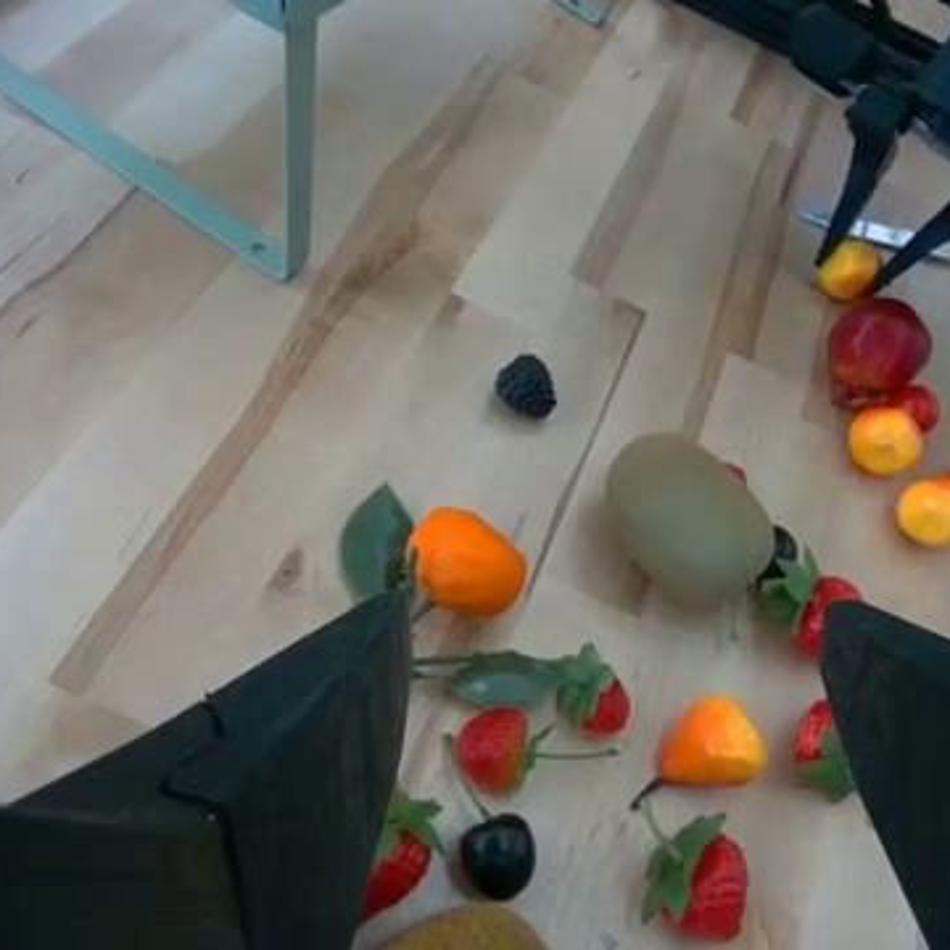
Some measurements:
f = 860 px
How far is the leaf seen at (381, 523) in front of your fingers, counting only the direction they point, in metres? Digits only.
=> 0.200
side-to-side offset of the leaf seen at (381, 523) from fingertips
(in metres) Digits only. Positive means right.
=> -0.071
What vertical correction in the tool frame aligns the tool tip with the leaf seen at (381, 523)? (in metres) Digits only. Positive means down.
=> 0.068
